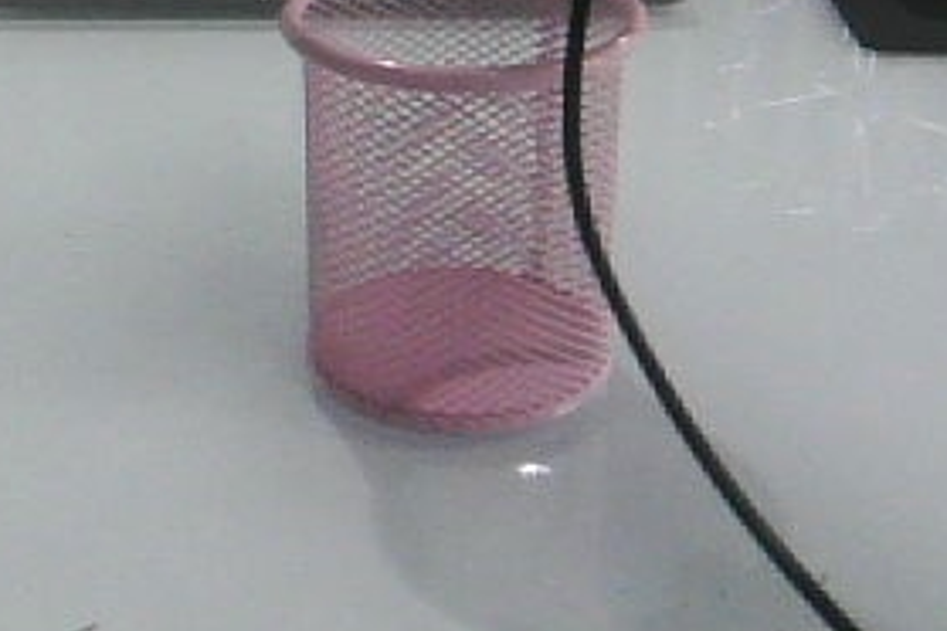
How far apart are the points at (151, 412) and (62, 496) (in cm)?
3.9
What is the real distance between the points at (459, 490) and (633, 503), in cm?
4.1
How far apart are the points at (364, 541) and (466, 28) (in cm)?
14.8
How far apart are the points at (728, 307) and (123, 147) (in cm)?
22.1
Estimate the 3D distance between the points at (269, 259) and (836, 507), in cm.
18.8
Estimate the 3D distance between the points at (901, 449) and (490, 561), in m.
0.111
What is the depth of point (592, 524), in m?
0.383
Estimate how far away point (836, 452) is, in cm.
40.8
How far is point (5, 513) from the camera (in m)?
0.387
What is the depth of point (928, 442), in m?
0.410
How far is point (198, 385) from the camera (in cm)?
43.9
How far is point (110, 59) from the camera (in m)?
0.654
